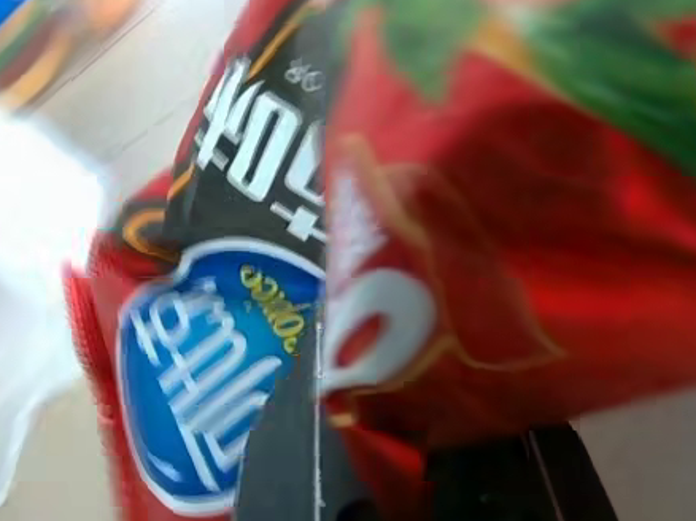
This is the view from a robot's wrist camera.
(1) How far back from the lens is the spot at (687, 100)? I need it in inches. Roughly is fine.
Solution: 3 inches
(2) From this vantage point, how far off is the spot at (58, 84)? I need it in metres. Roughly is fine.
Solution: 0.35 metres
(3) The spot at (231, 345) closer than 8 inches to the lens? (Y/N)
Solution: Y
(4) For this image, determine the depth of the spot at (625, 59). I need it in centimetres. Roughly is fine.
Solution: 7 centimetres
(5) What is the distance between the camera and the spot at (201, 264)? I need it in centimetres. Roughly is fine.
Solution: 11 centimetres
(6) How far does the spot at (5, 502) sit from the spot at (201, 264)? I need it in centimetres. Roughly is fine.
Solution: 16 centimetres
